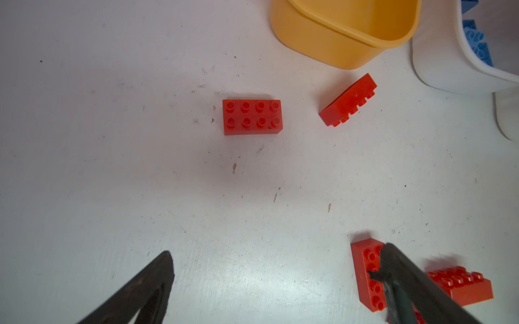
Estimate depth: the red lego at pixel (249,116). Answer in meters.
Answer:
0.194 m
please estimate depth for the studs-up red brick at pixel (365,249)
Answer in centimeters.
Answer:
20.5 cm
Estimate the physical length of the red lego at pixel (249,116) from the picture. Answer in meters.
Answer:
0.063 m
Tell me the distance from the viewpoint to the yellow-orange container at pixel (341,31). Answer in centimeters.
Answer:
17.6 cm
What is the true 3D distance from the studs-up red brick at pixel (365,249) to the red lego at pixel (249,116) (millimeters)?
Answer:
190 mm
